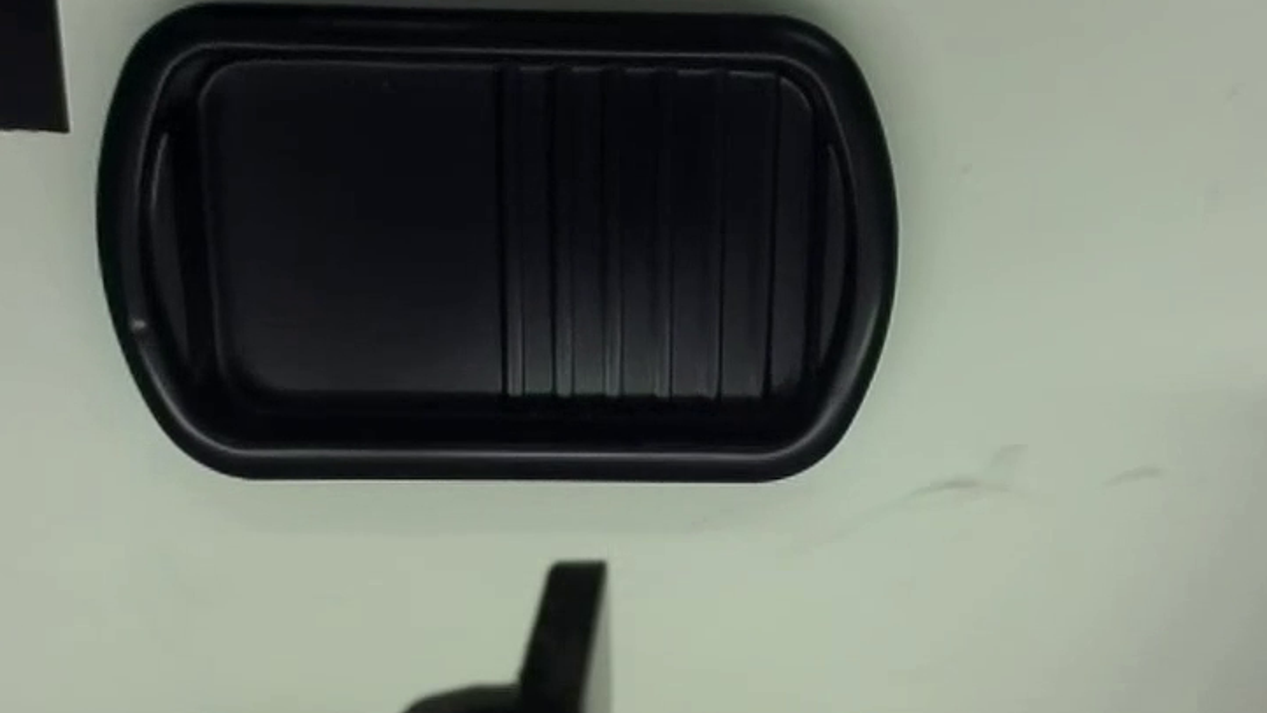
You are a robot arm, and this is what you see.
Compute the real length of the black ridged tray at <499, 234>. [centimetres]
26.1cm

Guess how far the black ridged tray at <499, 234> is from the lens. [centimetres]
44.0cm

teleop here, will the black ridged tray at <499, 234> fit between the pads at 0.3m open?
yes

